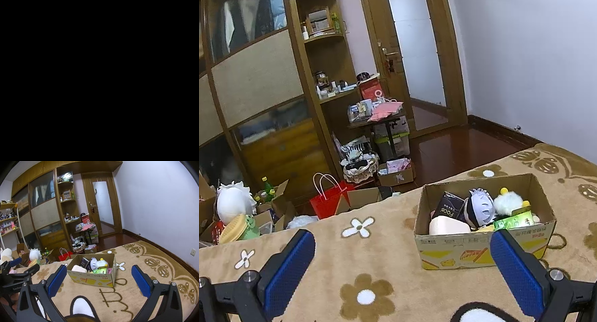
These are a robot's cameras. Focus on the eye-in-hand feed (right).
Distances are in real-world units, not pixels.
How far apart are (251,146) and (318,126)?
576 mm

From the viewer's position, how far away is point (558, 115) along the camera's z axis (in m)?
1.166

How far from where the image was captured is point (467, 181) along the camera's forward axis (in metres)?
0.411

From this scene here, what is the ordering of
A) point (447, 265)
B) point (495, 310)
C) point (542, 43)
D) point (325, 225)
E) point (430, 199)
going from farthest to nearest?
1. point (542, 43)
2. point (325, 225)
3. point (430, 199)
4. point (447, 265)
5. point (495, 310)

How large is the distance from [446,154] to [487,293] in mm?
1580

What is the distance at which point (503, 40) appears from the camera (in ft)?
4.550

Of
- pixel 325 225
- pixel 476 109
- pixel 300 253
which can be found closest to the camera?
pixel 300 253

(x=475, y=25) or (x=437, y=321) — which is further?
(x=475, y=25)

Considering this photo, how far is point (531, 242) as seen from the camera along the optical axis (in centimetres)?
28.0

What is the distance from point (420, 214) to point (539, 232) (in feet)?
0.708

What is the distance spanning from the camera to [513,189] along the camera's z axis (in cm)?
39.4

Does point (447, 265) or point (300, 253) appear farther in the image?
point (447, 265)

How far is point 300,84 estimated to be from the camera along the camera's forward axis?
1181mm

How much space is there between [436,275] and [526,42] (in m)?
1.676

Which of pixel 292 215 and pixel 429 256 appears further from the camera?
pixel 292 215

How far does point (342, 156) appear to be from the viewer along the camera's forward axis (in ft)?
4.962

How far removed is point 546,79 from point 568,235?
1.353 meters

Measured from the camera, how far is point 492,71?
5.557 ft

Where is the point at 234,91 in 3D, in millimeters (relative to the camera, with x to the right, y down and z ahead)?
(-1104, -486, 1030)

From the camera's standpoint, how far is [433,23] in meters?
1.809

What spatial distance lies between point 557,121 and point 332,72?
1723mm

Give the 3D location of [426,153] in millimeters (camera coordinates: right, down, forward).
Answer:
(264, -69, 1901)

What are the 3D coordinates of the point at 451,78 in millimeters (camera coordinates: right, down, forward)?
(572, -902, 2086)
